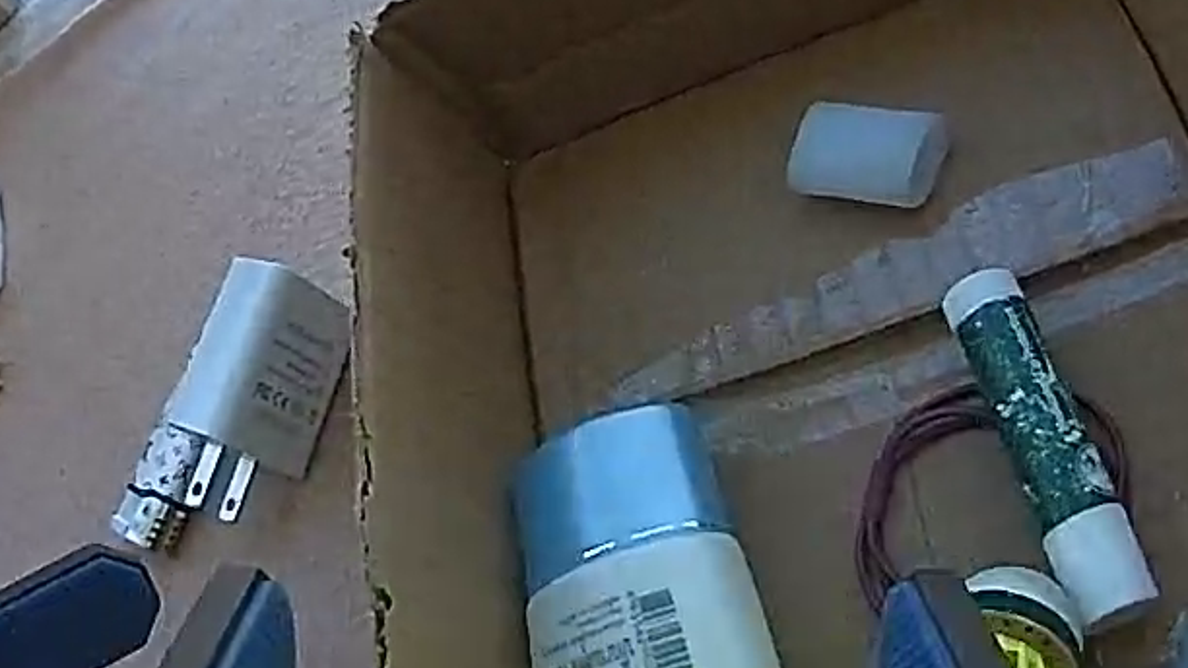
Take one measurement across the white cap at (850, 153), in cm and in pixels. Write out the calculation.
Real span ≈ 3.3 cm
Endpoints: (790, 148), (942, 163)
Span in the image = √((942 − 790)² + (163 − 148)²) = 153 px
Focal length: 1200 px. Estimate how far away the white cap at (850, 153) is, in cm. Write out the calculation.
Distance from the camera = focal length × real span ÷ span in the image = 1200 × 3.3 ÷ 153 = 25.9 cm
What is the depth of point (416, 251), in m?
0.251
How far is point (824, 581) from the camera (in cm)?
22.5
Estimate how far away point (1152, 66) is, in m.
0.232
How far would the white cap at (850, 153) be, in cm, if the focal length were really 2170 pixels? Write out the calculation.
Distance from the camera = focal length × real span ÷ span in the image = 2170 × 3.3 ÷ 153 = 46.8 cm
